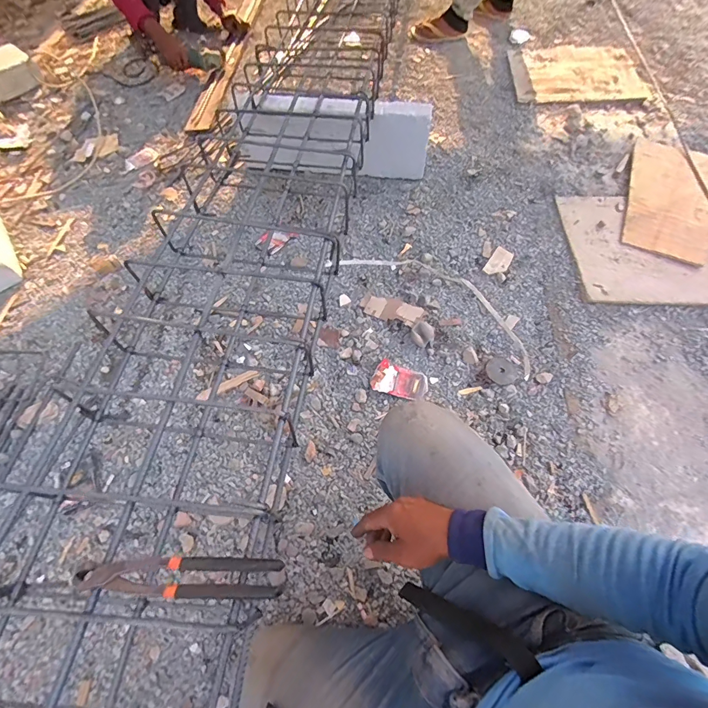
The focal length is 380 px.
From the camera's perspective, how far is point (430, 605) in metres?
0.471

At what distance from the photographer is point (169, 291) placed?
1036 mm

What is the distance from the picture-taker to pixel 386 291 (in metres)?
1.018

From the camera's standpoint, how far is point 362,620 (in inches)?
26.50

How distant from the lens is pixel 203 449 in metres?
0.830

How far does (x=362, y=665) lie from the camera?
1.526ft

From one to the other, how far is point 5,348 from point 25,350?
55 mm

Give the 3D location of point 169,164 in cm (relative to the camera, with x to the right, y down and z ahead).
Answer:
(-63.0, -64.7, 131.0)

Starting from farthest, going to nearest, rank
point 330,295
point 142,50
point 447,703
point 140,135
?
point 142,50 > point 140,135 > point 330,295 > point 447,703

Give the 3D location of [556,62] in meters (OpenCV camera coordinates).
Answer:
(0.802, -1.157, 1.524)

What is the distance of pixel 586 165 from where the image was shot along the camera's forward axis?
1237 millimetres

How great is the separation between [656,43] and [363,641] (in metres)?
2.440

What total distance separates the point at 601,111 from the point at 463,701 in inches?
69.17

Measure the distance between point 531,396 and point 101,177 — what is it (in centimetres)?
149.2

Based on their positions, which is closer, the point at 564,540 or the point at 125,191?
the point at 564,540

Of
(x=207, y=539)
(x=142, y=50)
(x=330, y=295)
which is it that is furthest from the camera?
(x=142, y=50)

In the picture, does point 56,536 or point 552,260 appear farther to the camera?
point 552,260

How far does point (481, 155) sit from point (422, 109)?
32.8cm

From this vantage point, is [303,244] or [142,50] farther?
[142,50]

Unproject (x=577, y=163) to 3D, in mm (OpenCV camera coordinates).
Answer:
(725, -616, 1245)

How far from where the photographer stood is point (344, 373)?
91.0 cm

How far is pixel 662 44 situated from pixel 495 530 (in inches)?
89.90

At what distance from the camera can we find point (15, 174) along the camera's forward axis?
1.330 m
